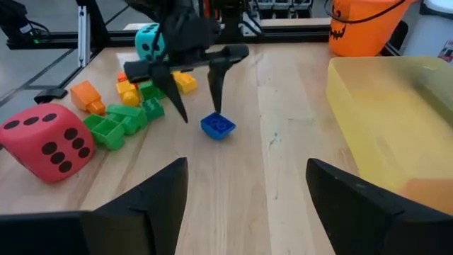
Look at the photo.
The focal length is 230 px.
Prompt: teleop check: sideways distance from claw to the blue brick located at <217, 127>? Give it in mm.
Response: left by 26 mm

Prompt: teleop check: sideways distance from claw to the red die? Give it in mm.
Response: left by 229 mm

Prompt: What's the forward offset of the red die from the fingertips along the tool axis? Give it in mm.
Response: 154 mm

Prompt: How far ahead of the fingertips, along the gripper's axis, is the blue brick located at <217, 127>? Give it in mm.
Response: 230 mm

